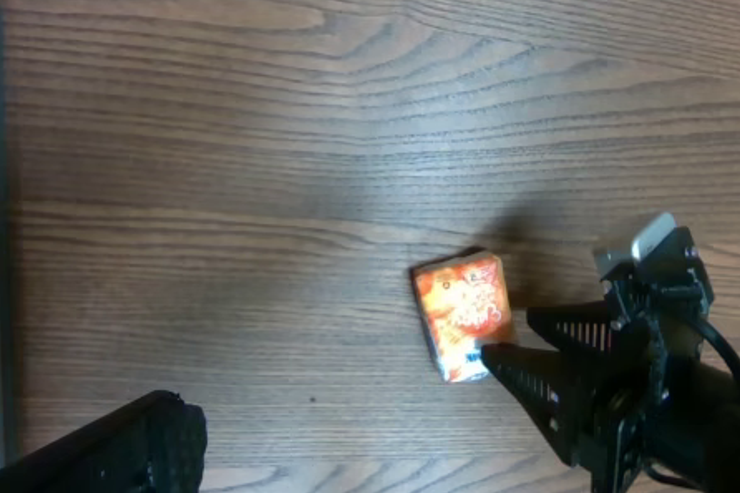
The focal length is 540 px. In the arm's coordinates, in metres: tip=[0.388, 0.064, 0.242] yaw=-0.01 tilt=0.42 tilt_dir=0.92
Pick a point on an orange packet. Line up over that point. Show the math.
Orange packet: pixel (460, 284)
Going straight down, the gripper lands at: (346, 240)
Gap right in the image ≈ 0.065 m
Gap up in the image ≈ -0.024 m
Image right, in the arm's axes = (cos(yaw), sin(yaw)) = (cos(-0.01), sin(-0.01)) = (1.000, -0.010)
Image up, in the arm's axes = (-sin(yaw), cos(yaw)) = (0.010, 1.000)
Move = gap right × image right + gap up × image up = 0.065 × (1.000, -0.010) + (-0.024) × (0.010, 1.000) = (0.065, -0.025) m
Target = tip + move = (0.388, 0.064) + (0.065, -0.025) = (0.453, 0.039) m
Length of the move = √(0.065² + (-0.025)²) = 0.070 m
Lined up already (within 0.02 m)? 0.070 ≥ 0.02, so no
